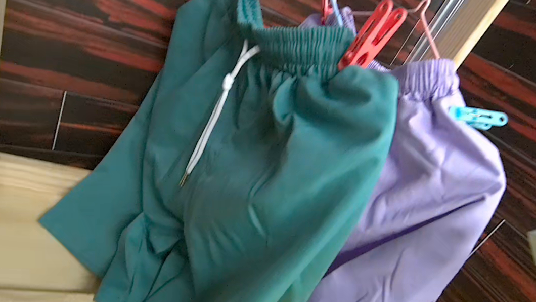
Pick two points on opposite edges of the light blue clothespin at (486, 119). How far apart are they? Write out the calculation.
Physical size ≈ 5.4 cm
Opposite edges: (451, 114), (506, 123)
Apparent size = √((506 − 451)² + (123 − 114)²) = 56 px
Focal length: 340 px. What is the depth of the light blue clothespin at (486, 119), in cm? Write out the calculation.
Depth = focal length × physical size ÷ apparent size = 340 × 5.4 ÷ 56 = 32.8 cm
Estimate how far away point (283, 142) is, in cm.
27.7
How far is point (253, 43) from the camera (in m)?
0.34
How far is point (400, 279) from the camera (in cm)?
35.5
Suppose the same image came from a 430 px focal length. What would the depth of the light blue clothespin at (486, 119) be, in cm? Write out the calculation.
Depth = focal length × physical size ÷ apparent size = 430 × 5.4 ÷ 56 = 41.5 cm
